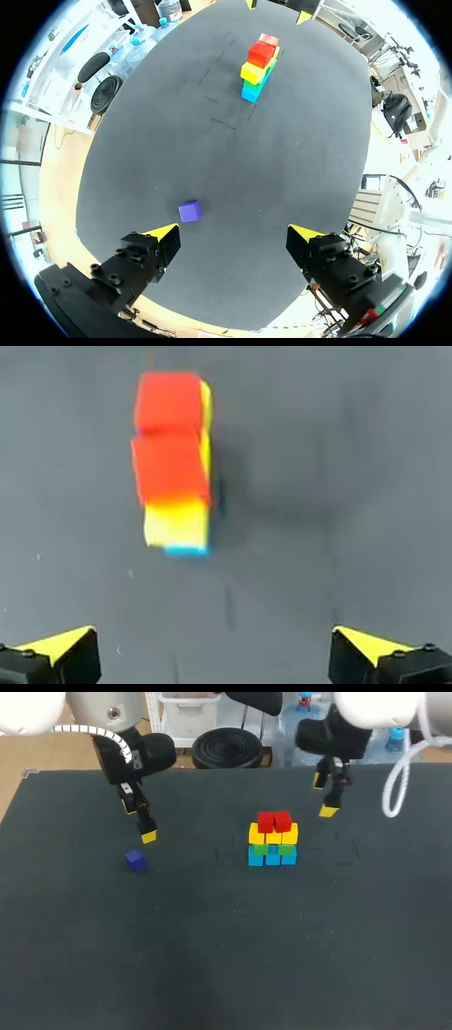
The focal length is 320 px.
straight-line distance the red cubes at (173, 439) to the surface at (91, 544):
153mm.
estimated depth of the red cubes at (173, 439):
142mm.
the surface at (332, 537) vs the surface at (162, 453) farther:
The surface at (332, 537).
